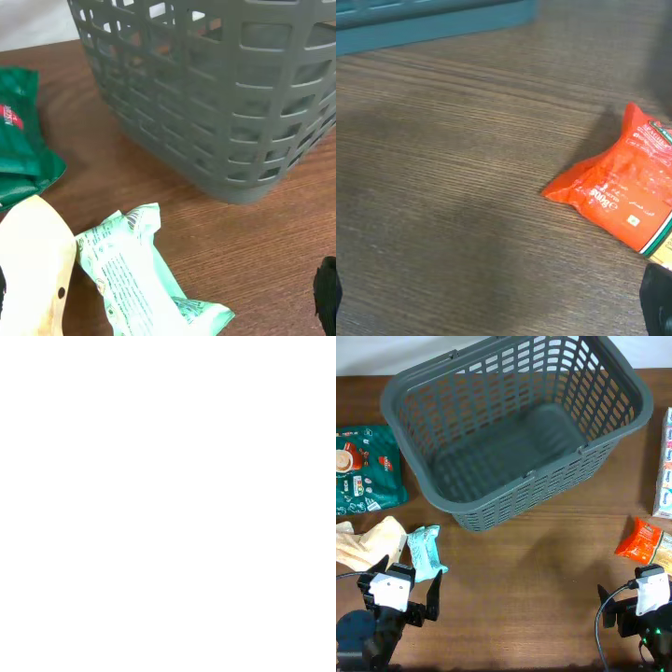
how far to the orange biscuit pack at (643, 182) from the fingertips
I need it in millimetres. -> 122 millimeters
